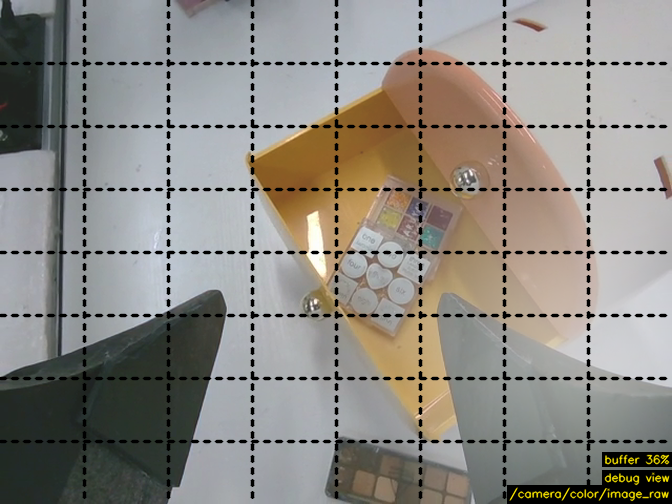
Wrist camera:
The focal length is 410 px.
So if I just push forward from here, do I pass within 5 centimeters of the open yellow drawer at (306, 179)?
no

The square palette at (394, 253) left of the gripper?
no

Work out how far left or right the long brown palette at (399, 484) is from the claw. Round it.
The left/right gap between the gripper fingers and the long brown palette at (399, 484) measures 6 centimeters to the right.

